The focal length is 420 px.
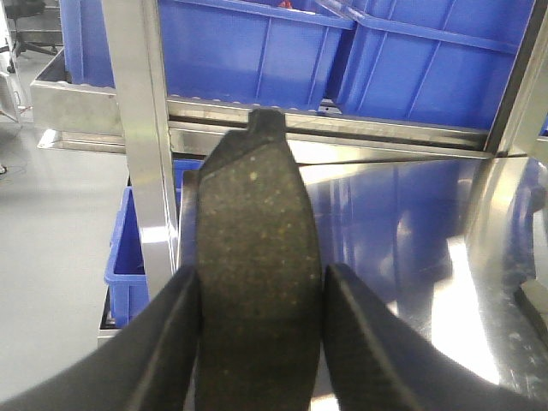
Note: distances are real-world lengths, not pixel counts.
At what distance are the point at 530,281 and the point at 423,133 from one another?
1.173ft

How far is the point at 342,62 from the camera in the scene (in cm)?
76.6

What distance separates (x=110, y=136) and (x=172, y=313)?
637 millimetres

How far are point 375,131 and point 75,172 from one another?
186.6 cm

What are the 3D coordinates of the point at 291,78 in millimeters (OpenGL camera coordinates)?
(48, 195, -763)

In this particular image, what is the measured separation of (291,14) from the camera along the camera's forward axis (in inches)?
26.67

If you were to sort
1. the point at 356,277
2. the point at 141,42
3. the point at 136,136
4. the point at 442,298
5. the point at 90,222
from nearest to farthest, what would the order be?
the point at 356,277, the point at 442,298, the point at 141,42, the point at 136,136, the point at 90,222

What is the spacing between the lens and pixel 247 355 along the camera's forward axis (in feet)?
0.357

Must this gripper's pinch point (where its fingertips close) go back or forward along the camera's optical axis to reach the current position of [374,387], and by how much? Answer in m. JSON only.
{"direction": "back", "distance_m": 0.044}

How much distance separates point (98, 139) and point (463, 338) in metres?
0.574

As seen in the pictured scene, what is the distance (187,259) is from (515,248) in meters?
0.404

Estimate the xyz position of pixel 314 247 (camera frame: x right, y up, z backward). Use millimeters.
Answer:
(13, -16, -110)

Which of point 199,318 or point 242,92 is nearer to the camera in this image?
point 199,318

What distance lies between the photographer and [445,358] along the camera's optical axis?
0.076 metres

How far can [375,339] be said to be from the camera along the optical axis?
8.1 cm

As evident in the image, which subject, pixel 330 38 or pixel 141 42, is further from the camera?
pixel 330 38

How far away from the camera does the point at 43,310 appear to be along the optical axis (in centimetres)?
144.3

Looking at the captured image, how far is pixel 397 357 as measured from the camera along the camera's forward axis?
7.4 centimetres

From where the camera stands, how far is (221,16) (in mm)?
677

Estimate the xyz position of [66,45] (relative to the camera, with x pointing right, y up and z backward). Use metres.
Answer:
(-0.310, 0.219, -0.662)

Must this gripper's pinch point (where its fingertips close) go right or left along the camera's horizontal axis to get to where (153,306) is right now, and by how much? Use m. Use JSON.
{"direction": "left", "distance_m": 0.024}

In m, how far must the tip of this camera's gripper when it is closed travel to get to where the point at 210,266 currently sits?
0.022

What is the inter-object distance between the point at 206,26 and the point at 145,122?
0.200 metres

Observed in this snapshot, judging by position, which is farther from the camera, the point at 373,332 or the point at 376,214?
the point at 376,214

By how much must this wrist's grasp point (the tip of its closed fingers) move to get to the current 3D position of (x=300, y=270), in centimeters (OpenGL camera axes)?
(0.9, 0.9, 1.2)

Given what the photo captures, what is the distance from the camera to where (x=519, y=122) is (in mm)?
724

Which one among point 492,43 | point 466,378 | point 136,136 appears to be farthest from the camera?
point 492,43
